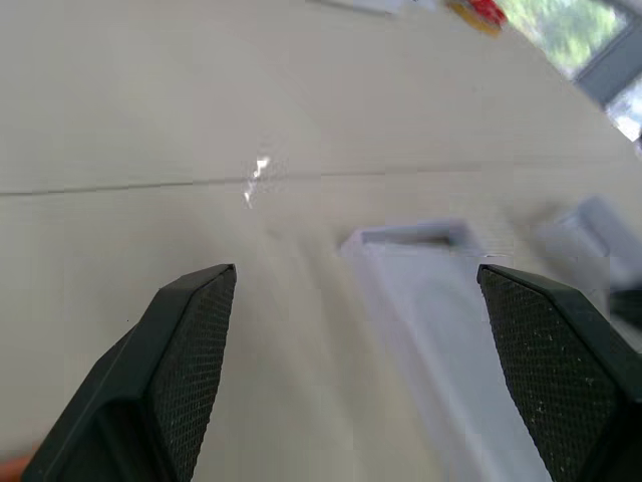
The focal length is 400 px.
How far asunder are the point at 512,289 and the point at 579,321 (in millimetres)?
19

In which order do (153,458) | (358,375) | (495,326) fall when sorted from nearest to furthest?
(153,458) < (495,326) < (358,375)

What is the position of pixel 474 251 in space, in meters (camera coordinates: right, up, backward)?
(0.107, -0.006, -0.273)

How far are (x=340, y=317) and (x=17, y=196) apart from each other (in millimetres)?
150

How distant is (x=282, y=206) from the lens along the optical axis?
0.222 meters

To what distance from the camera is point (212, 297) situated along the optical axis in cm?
8.4

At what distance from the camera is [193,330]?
7.0 cm

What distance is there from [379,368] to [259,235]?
0.291ft

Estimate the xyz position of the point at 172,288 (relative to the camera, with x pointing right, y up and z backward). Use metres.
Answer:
(-0.029, -0.009, -0.076)

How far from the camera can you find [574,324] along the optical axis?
0.218 feet

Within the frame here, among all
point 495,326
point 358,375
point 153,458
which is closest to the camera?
point 153,458

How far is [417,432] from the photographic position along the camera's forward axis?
175mm

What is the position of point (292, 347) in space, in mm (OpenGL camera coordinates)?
(-13, -46, -173)

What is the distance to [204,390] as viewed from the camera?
0.078m

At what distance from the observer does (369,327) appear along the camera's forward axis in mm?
199

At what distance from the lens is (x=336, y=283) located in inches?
8.20

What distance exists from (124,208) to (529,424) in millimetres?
172

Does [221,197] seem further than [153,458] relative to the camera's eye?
Yes

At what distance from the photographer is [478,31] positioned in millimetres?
645

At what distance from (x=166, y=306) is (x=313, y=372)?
11.4cm

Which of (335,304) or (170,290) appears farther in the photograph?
(335,304)

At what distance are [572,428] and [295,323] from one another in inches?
5.09

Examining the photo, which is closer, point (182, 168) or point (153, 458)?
point (153, 458)
